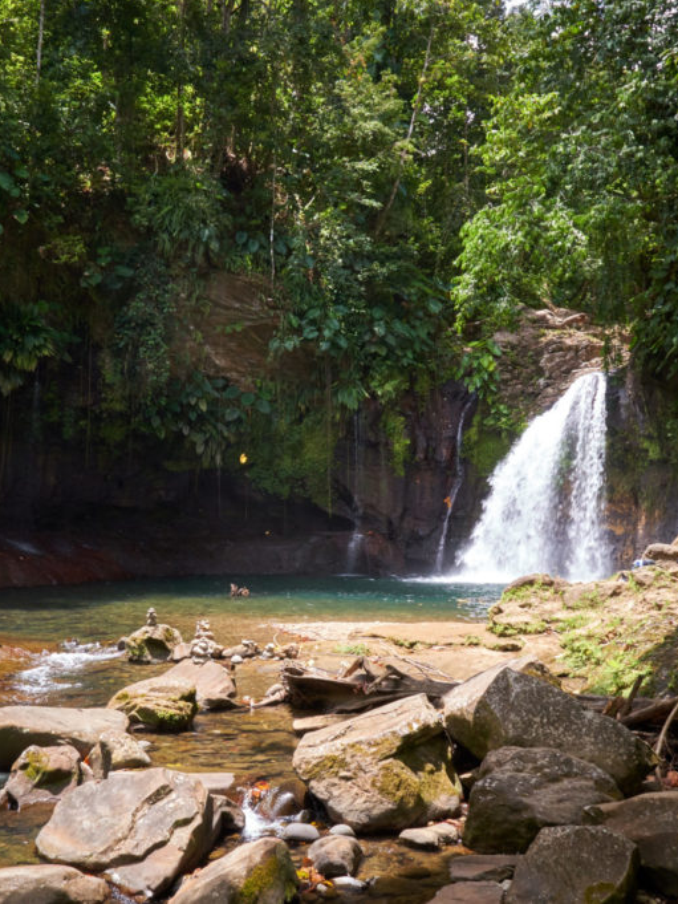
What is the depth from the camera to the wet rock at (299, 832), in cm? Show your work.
Edge pixels: (282, 833), (321, 835)
True size across the view ≈ 23.5 cm
Size in pixels = sqrt((321 - 282)^2 + (835 - 833)^2) = 39 px
Focal length ≈ 820 px
Depth = focal length * true size / size in pixels = 820 * 23.5 / 39 = 494.1 cm
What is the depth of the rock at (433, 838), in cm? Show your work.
Edge pixels: (401, 842), (458, 831)
True size across the view ≈ 34.5 cm
Size in pixels = sqrt((458 - 401)^2 + (842 - 831)^2) = 58 px
Depth = focal length * true size / size in pixels = 820 * 34.5 / 58 = 487.8 cm
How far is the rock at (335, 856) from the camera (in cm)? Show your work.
Edge pixels: (306, 856), (364, 856)
True size across the view ≈ 32.1 cm
Size in pixels = 364 - 306 = 58 px
Depth = focal length * true size / size in pixels = 820 * 32.1 / 58 = 453.8 cm
